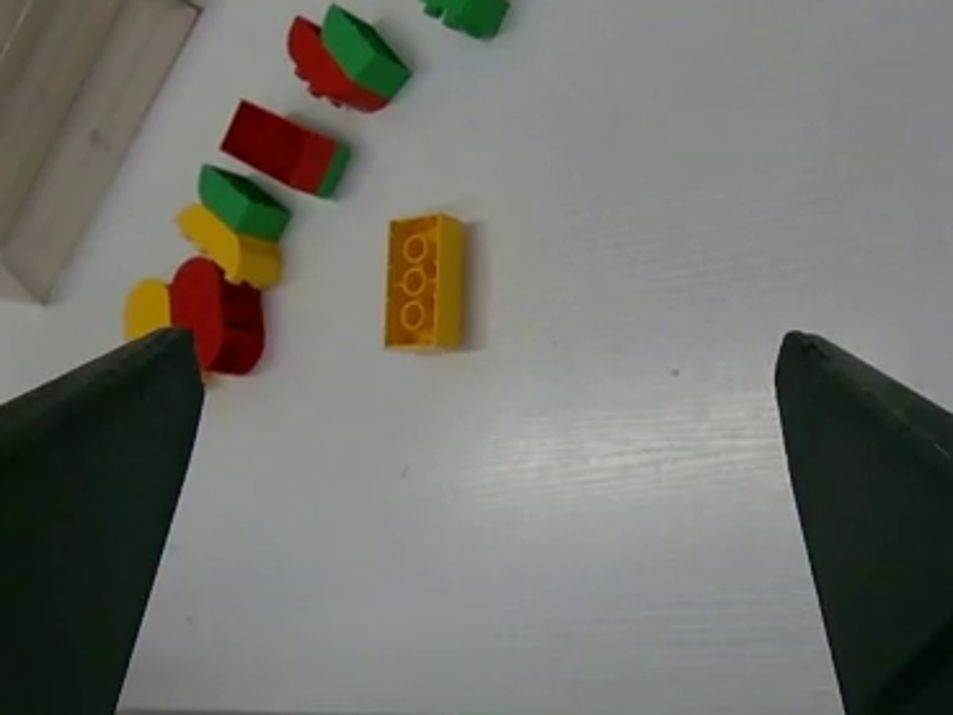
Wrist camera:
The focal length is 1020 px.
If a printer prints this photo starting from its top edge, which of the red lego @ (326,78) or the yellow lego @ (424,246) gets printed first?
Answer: the red lego
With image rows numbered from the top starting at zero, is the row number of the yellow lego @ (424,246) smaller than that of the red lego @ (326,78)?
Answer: no
